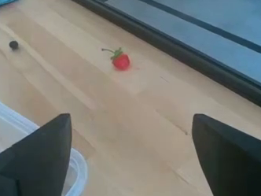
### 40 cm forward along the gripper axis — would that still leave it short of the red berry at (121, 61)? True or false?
false

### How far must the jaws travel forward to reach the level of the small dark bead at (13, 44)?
36.8 cm

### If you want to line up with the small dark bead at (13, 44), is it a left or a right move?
left

